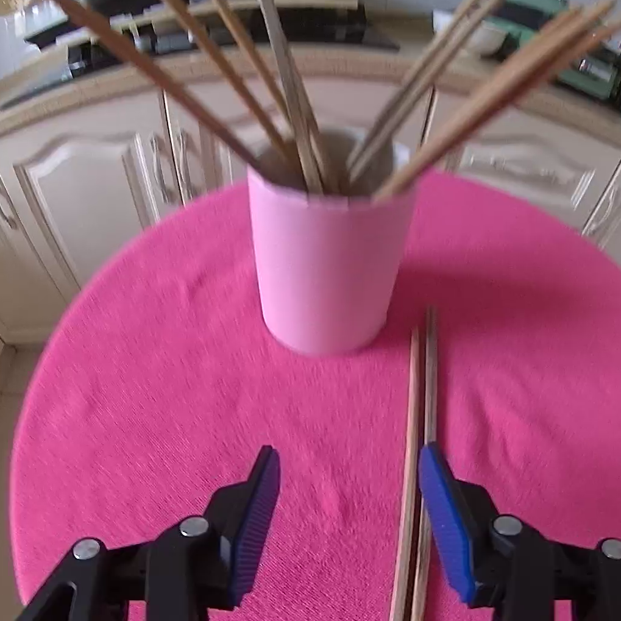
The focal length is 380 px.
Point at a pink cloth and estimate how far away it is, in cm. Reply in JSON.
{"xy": [159, 387], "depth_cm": 19.8}
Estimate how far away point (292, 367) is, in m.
0.21
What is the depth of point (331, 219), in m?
0.14
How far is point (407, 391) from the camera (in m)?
0.21
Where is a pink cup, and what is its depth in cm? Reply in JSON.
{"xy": [329, 255], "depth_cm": 15.7}
